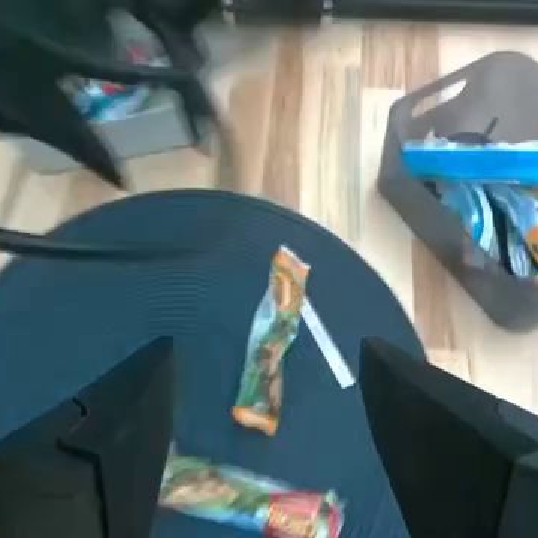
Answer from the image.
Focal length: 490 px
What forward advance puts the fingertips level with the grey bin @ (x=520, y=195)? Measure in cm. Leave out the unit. 27.7
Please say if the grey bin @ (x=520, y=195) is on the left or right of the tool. right
